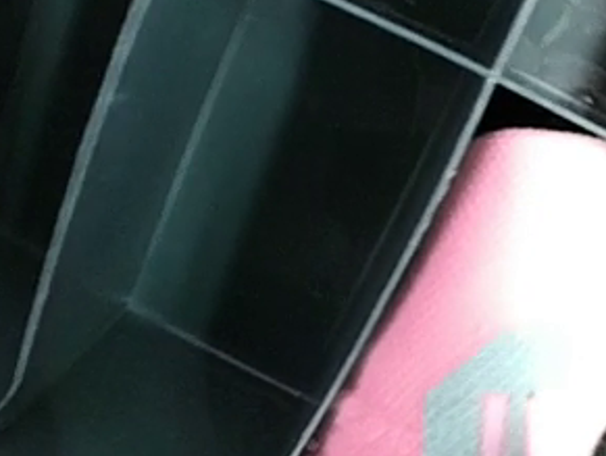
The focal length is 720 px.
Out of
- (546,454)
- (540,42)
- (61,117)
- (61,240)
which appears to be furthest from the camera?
(61,117)

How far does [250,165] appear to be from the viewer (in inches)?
7.61

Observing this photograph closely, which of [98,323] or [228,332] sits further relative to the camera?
[228,332]

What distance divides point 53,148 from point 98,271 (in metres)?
0.06

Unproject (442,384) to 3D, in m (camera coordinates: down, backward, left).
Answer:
(0.026, -0.116, -0.023)

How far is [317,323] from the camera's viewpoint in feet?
0.66

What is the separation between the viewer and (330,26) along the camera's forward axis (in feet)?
0.58

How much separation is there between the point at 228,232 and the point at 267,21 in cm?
5.9

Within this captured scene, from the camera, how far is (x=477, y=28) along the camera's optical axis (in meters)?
0.17

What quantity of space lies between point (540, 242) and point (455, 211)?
16 millimetres

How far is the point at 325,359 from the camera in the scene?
205 mm

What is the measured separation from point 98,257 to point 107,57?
0.06 metres

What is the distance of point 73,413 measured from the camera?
16.2cm

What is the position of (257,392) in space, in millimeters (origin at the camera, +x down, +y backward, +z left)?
(47, -201, 13)

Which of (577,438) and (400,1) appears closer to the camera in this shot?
(577,438)

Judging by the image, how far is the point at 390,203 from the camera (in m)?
0.19

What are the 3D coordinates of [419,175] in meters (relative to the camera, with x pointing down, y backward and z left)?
(-0.014, -0.187, -0.031)

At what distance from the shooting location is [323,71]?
18.2 cm

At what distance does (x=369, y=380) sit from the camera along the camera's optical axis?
0.419 feet

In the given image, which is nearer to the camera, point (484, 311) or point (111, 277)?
point (484, 311)

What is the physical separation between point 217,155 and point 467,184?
0.09 metres

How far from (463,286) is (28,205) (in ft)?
0.48

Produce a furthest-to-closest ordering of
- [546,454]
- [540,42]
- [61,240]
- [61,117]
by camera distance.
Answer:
[61,117], [540,42], [61,240], [546,454]
